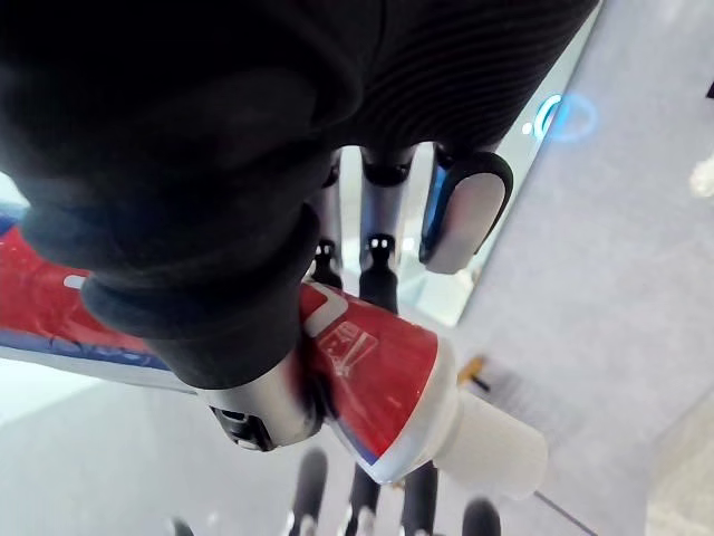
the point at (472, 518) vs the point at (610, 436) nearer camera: the point at (472, 518)
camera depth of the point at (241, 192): 5.1 cm
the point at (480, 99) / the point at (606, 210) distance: 48.3 cm
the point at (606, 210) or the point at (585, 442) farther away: the point at (585, 442)
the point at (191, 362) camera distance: 6.5 cm
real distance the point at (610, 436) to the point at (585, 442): 4.3 cm
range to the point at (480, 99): 7.1 cm
